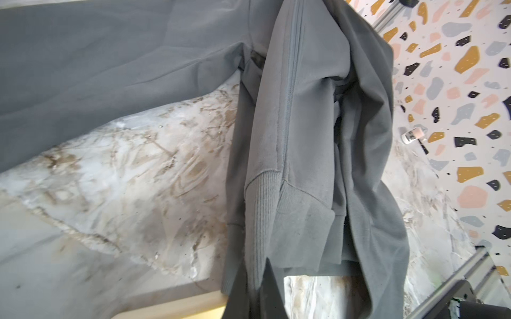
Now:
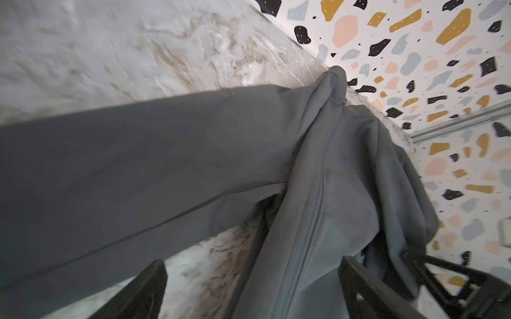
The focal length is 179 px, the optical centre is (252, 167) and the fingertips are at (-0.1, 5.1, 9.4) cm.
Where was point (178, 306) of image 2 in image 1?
[186, 144]
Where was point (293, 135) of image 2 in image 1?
[245, 10]
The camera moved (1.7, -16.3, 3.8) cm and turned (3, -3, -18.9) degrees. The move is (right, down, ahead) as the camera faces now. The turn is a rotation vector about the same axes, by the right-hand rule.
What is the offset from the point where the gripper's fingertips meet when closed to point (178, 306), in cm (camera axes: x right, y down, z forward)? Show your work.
Match in image 1: (186, 144)
Lens distortion: small
With the camera's turn undone = (186, 144) rotated by (-3, 3, 18.9) degrees = (206, 136)
Disparity in y = 136 - 306 = -170 px
Pixels from centre = 136 - 167 = -31 px
Depth = (focal length * move down - pixels from centre * move ahead) / disparity = (179 * (-16.3) - (-31) * 3.8) / (-170) = (-2917.7 - (-117.8)) / (-170) = -2799.9 / (-170) = 16.5 cm
Right of the camera ≈ -6.8 cm
Down from the camera ≈ 11.9 cm
Offset = (right, down, depth) - fingertips = (-6.8, 11.9, 16.5) - (-0.1, 5.1, 9.4) = (-6.7, 6.8, 7.1) cm
Between the fingers? no
